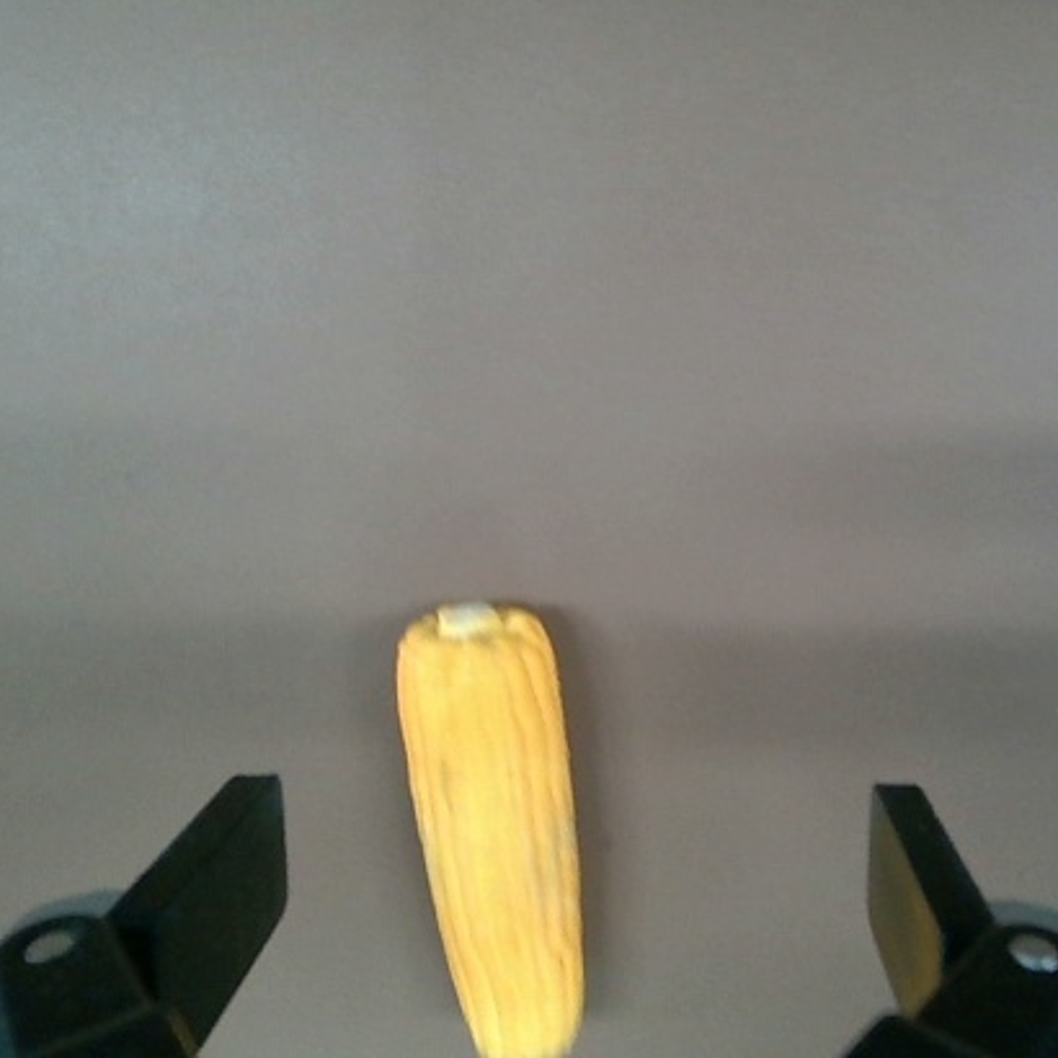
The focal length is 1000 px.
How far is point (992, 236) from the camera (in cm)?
32.5
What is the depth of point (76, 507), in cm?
34.2
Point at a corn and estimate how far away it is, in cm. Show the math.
Location: (494, 827)
Opposite edges: (423, 842), (576, 822)
Apparent size = sqrt((576 - 423)**2 + (842 - 822)**2) = 154 px
Actual size ~ 4.9 cm
Distance from the camera = focal length * actual size / apparent size = 1000 * 4.9 / 154 = 31.8 cm
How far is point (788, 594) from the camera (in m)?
0.342
